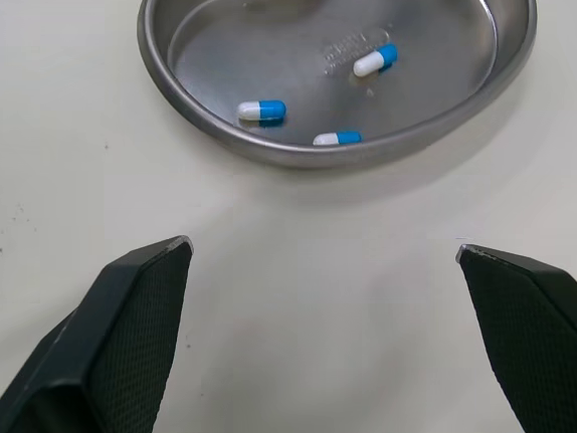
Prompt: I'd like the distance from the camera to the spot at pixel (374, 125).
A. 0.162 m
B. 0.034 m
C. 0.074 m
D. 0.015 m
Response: A.

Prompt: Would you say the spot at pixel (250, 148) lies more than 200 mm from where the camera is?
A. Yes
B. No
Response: B.

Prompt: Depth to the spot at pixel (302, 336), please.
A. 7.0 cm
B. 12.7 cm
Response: B.

